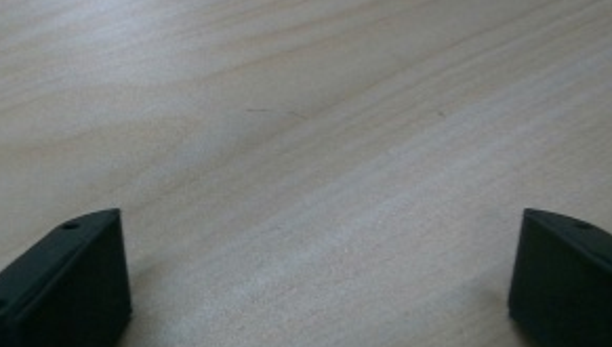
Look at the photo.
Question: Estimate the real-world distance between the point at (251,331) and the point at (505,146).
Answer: around 8.4cm

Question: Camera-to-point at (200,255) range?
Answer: around 10.8cm

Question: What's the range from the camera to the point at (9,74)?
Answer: around 12.9cm

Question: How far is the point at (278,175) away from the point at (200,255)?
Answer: around 2.9cm

